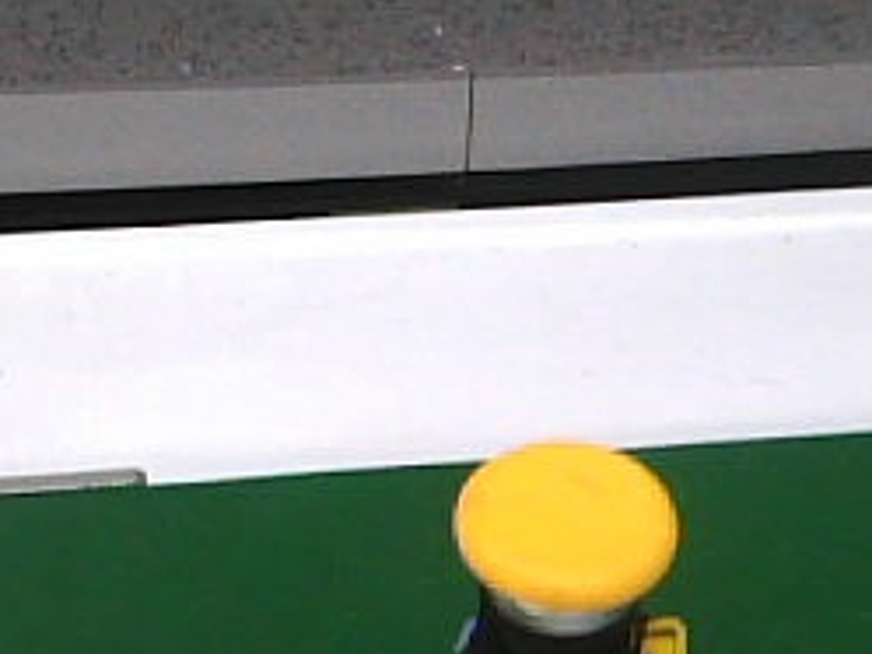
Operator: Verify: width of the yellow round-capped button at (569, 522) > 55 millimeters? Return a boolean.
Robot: false
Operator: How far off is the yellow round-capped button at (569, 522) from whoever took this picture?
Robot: approx. 290 millimeters
